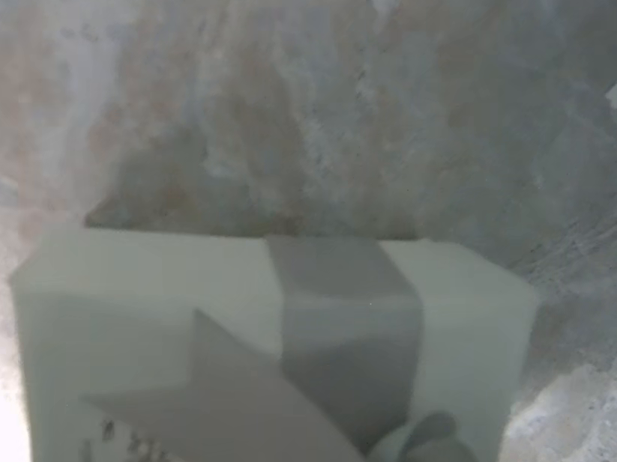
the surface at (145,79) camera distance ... 9 centimetres
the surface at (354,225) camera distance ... 11 centimetres
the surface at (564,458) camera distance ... 14 centimetres
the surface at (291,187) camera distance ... 10 centimetres
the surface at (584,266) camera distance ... 12 centimetres
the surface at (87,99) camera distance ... 9 centimetres
